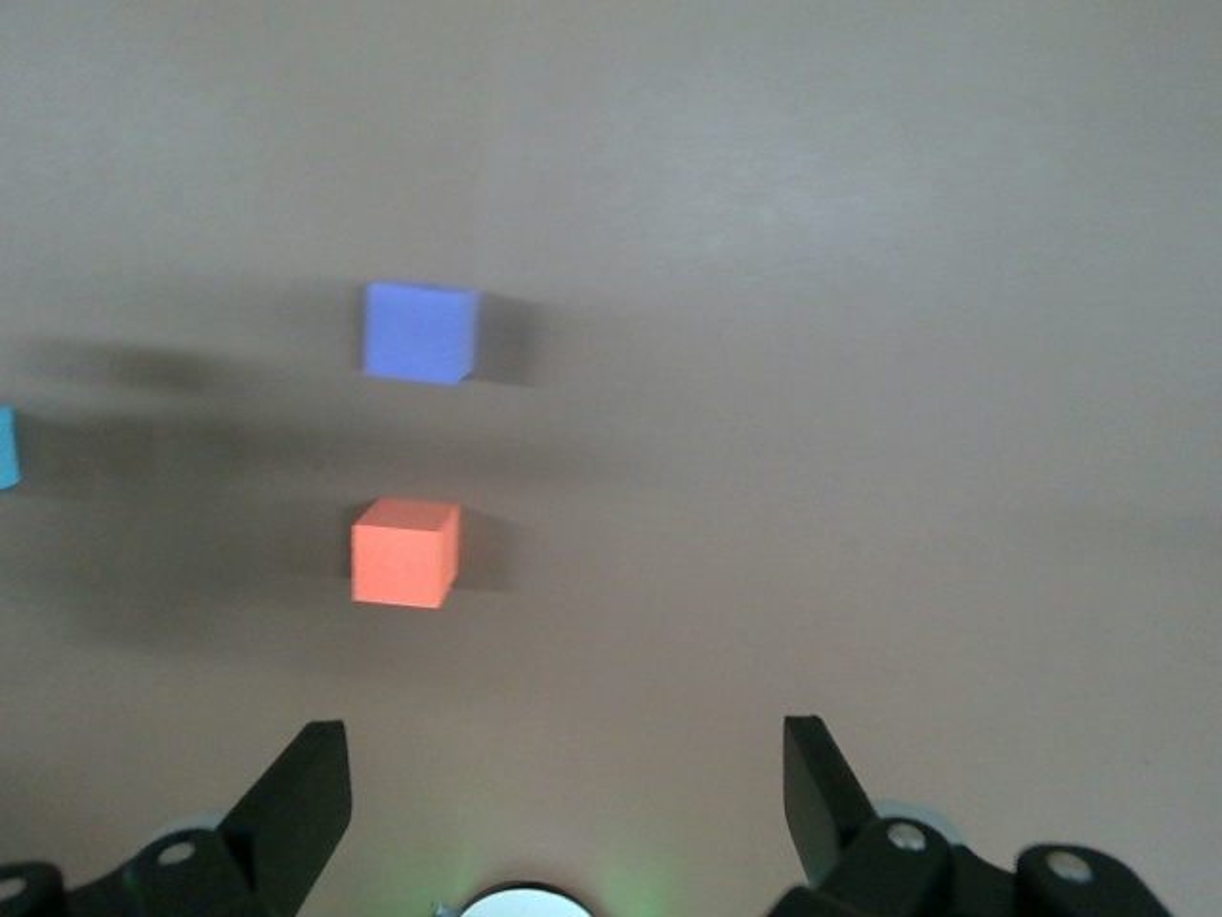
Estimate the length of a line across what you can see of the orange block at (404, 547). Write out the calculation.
True size ≈ 7.8 cm
Edge pixels: (399, 603), (409, 501)
Size in pixels = √((409 − 399)² + (603 − 501)²) = 102 px
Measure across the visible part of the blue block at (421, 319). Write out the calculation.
True size ≈ 6.3 cm
Edge pixels: (416, 382), (424, 284)
Size in pixels = √((424 − 416)² + (382 − 284)²) = 98 px
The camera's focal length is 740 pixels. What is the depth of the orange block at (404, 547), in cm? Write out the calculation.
Distance from the camera = focal length × true size ÷ size in pixels = 740 × 7.8 ÷ 102 = 56.6 cm
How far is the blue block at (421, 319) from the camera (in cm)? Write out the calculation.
Distance from the camera = focal length × true size ÷ size in pixels = 740 × 6.3 ÷ 98 = 47.6 cm
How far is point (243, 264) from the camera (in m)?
0.529
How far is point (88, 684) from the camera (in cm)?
63.4
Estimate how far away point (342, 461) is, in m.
0.570
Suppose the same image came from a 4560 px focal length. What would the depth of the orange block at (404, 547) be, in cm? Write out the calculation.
Distance from the camera = focal length × true size ÷ size in pixels = 4560 × 7.8 ÷ 102 = 348.7 cm
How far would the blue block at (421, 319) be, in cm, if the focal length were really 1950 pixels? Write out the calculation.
Distance from the camera = focal length × true size ÷ size in pixels = 1950 × 6.3 ÷ 98 = 125.4 cm
